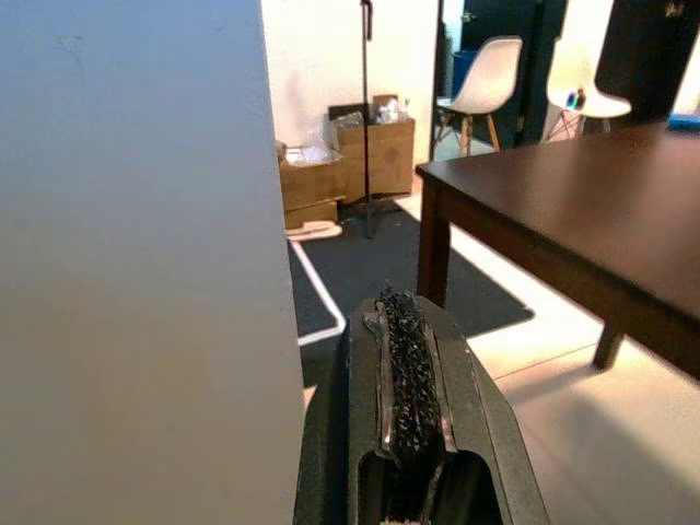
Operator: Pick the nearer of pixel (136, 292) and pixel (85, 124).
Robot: Pixel (85, 124).
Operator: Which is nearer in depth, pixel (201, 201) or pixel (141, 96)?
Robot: Pixel (141, 96).
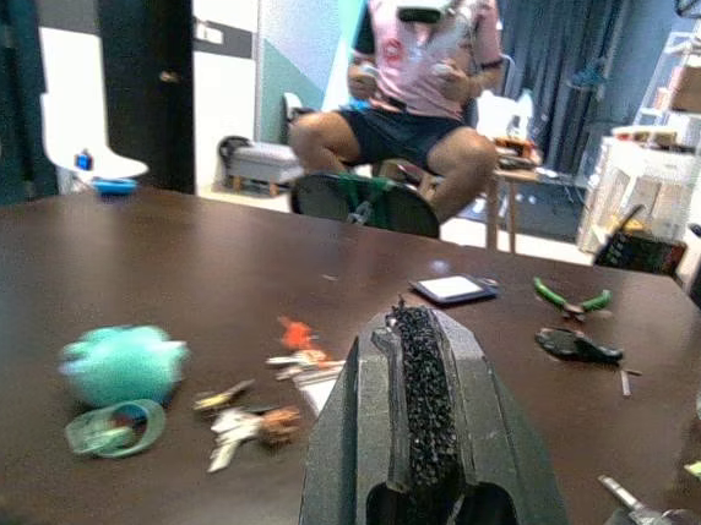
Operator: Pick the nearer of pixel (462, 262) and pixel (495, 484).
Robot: Pixel (495, 484).
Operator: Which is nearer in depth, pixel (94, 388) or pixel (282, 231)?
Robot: Pixel (94, 388).
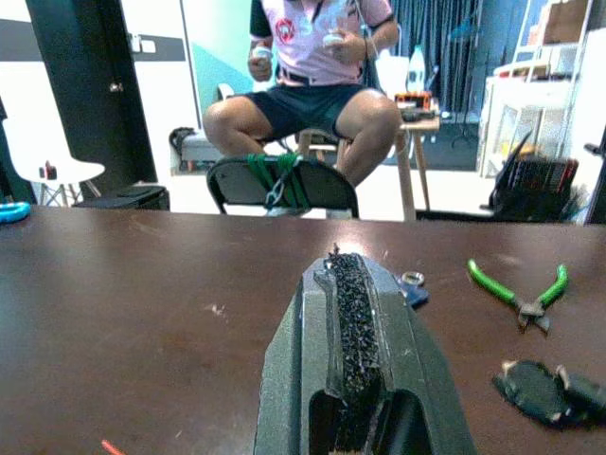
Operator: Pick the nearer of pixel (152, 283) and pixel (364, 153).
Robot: Pixel (152, 283).
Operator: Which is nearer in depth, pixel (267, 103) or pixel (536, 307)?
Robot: Pixel (536, 307).
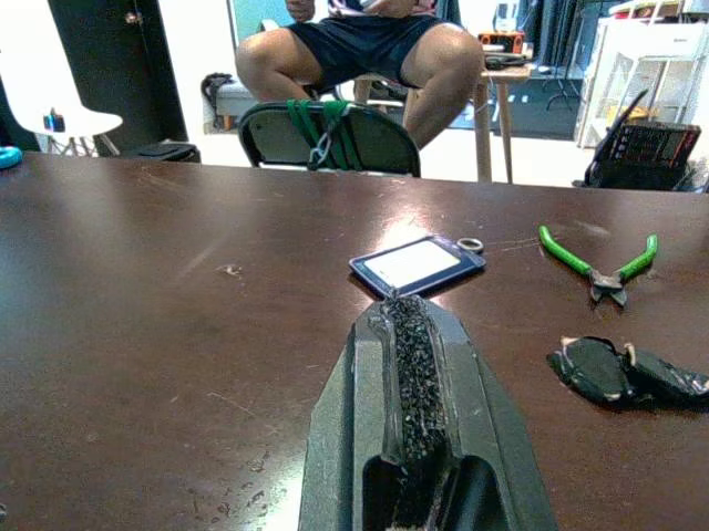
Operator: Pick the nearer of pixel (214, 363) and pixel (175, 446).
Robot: Pixel (175, 446).
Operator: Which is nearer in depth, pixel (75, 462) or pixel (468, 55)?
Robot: Pixel (75, 462).
